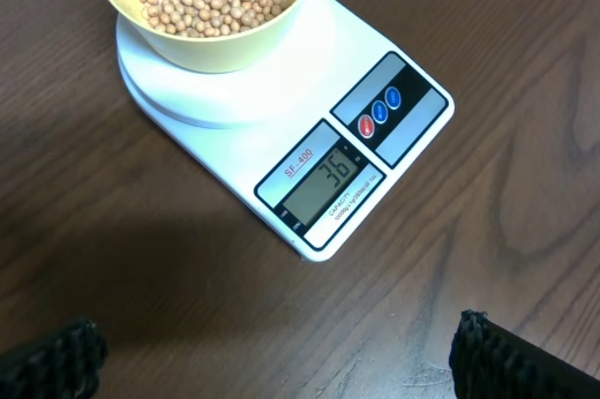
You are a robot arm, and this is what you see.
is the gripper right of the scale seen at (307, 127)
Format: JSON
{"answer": false}
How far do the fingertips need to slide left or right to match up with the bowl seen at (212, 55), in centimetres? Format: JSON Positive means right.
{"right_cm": -3.8}
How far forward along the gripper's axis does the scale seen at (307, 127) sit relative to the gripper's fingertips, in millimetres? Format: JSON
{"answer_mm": 165}
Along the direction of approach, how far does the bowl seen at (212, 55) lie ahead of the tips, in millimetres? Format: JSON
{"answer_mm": 155}
